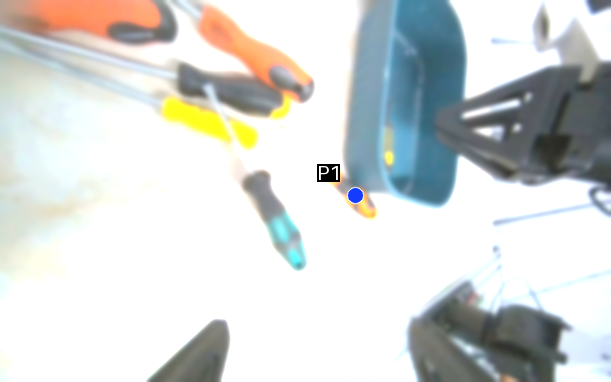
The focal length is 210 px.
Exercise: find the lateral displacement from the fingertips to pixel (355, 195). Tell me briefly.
That's 0.050 metres to the right.
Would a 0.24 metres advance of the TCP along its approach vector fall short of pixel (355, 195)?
no
